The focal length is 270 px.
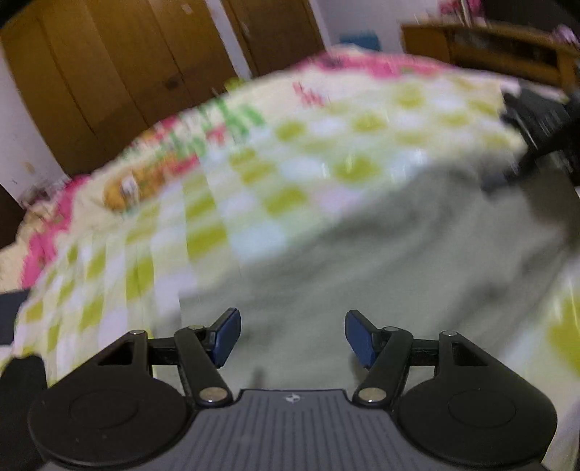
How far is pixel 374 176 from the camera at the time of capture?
33.1cm

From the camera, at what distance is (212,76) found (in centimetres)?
174.6

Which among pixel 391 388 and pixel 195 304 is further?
pixel 195 304

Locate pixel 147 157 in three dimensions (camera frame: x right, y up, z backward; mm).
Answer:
(-493, 323, -790)

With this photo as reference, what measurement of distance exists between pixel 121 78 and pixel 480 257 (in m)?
2.307

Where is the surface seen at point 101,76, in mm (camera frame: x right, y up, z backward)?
(-1437, 1317, -1328)

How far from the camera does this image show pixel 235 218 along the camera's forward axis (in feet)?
1.140

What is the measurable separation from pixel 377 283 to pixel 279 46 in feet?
9.508

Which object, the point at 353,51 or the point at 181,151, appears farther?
the point at 353,51

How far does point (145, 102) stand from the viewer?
1632 millimetres

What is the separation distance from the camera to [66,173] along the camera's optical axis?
1604 mm

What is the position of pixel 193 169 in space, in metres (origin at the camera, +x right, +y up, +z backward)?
(-0.210, 0.175, -0.530)

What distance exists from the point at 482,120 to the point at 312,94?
1.421ft

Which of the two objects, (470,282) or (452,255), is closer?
(470,282)

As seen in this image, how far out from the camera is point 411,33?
42.22 inches

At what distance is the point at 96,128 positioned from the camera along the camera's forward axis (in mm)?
1551

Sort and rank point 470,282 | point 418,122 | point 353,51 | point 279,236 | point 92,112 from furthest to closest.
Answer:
point 92,112, point 353,51, point 418,122, point 279,236, point 470,282

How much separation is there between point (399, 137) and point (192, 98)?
199.0 cm

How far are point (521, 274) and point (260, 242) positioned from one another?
0.265 m

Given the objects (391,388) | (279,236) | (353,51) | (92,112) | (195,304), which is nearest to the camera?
(391,388)

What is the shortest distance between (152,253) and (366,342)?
32.5 centimetres

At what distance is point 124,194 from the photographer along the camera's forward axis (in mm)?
608

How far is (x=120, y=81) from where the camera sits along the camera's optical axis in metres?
1.431
